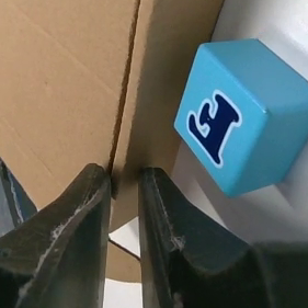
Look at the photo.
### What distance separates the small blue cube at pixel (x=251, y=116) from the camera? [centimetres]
The small blue cube at pixel (x=251, y=116) sits about 9.8 cm away.

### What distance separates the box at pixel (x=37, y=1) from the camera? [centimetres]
The box at pixel (x=37, y=1) sits about 15.3 cm away.

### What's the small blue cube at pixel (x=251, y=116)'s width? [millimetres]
My estimate is 35 mm.

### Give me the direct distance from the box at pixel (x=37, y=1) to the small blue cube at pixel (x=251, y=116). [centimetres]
approx 9.2 cm

